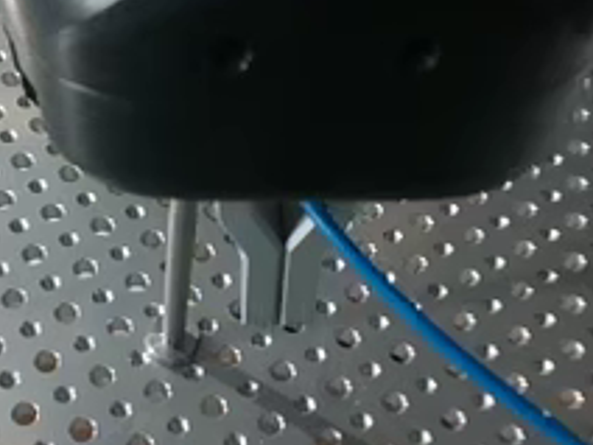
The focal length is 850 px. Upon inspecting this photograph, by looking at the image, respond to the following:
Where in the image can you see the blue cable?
(502, 390)

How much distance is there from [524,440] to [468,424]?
0.064 ft

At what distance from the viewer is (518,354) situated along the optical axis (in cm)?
31.8

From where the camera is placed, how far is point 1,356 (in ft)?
0.933

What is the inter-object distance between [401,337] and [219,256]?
2.90 inches

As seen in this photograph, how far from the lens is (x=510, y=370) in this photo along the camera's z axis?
12.34 inches

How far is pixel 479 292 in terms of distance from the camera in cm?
33.0

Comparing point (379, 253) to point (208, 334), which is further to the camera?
point (379, 253)

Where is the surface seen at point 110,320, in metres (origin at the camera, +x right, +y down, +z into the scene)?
(-0.067, 0.035, 0.299)

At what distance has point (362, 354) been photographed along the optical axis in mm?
307

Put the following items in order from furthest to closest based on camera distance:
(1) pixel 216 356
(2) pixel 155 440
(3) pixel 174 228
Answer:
1. (1) pixel 216 356
2. (2) pixel 155 440
3. (3) pixel 174 228

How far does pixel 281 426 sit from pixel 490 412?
0.074 m

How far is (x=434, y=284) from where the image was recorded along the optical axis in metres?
0.329

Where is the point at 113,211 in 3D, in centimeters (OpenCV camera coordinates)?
(-7.1, -0.4, 32.6)

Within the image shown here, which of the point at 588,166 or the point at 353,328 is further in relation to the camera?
the point at 588,166

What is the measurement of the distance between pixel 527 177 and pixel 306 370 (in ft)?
0.439

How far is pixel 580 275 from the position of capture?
342 mm

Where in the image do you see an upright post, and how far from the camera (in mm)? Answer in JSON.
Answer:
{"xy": [177, 278], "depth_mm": 255}

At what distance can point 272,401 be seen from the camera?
291 mm
